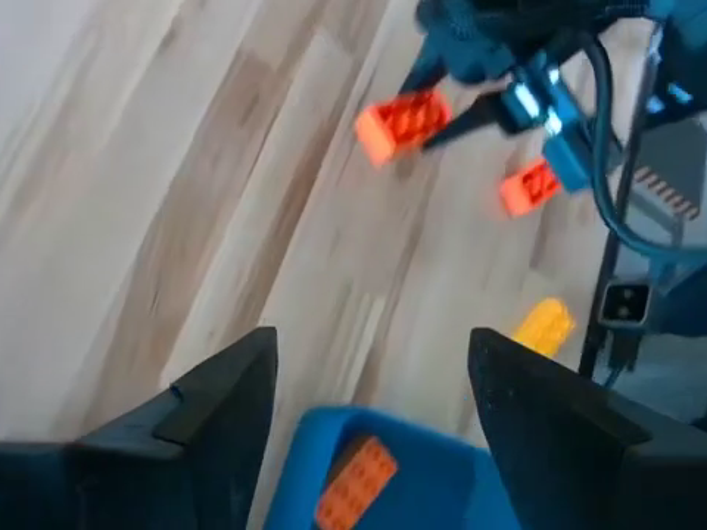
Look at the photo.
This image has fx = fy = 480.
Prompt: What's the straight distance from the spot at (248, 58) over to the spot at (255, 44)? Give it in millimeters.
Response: 12 millimeters.

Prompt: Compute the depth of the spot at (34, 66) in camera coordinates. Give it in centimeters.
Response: 26.7 centimeters.

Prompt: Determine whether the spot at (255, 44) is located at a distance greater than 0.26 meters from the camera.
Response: Yes.

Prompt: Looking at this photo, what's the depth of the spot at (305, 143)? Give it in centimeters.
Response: 34.7 centimeters.

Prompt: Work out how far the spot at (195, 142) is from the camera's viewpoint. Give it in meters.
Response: 0.308 meters.

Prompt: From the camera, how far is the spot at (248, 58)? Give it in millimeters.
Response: 330 millimeters.

